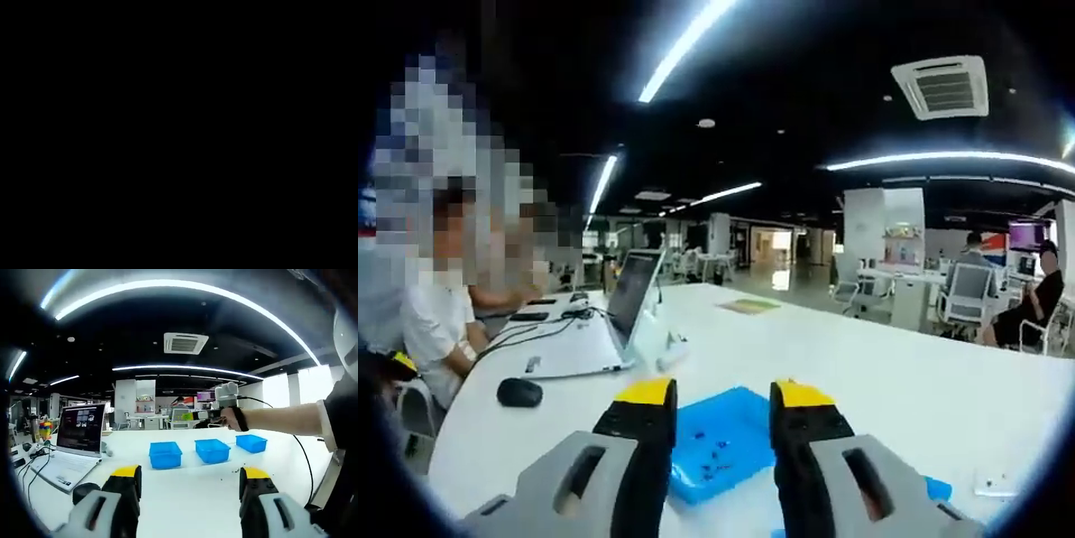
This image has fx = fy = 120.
Is it the case that the white desk at pixel (184,493) lies farther from the camera than the surface at (194,316)? Answer yes or no. -> no
Can you tell how far the surface at (133,484) is from the camera? (Unit: inches) Round it. -> 3 in
The surface at (225,345) or the surface at (256,329): which one is farther away from the camera? -> the surface at (225,345)
For this image, determine the depth of the surface at (192,439). (Unit: inches) Round it. -> 31 in
How far away from the viewer does the surface at (200,361) sit? (Unit: inches) Round it. -> 138 in
So how far away from us is the surface at (158,477) in this picture? (Unit: inches) Round it. -> 13 in
